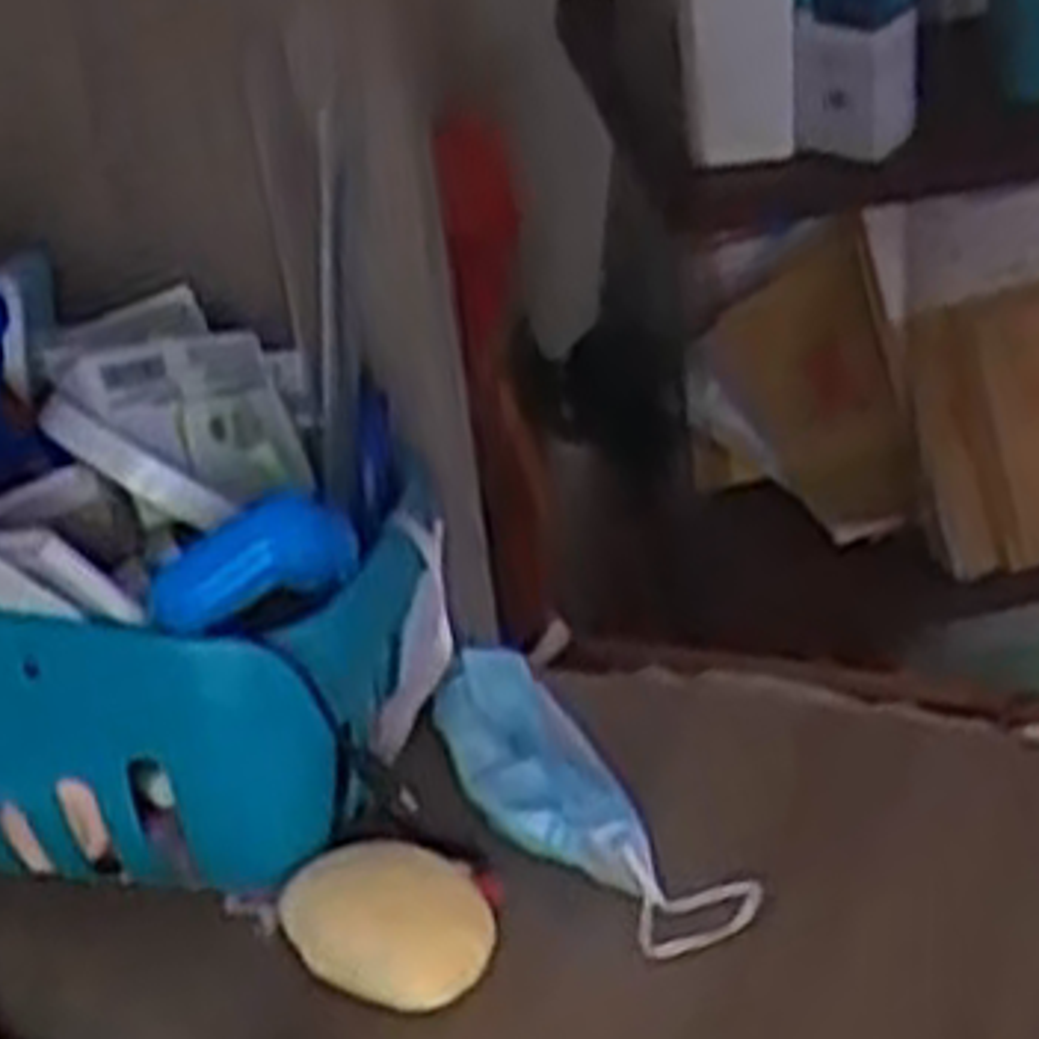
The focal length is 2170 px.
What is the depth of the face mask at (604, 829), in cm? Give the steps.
Edge pixels: (453, 661), (737, 936)
Real size ~ 14.0 cm
Size in pixels = sqrt((737 - 453)**2 + (936 - 661)**2) = 395 px
Distance = focal length * real size / size in pixels = 2170 * 14.0 / 395 = 76.9 cm
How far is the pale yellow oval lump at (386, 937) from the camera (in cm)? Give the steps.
Edge pixels: (276, 921), (497, 921)
Real size ~ 7.4 cm
Size in pixels = 497 - 276 = 221 px
Distance = focal length * real size / size in pixels = 2170 * 7.4 / 221 = 72.7 cm
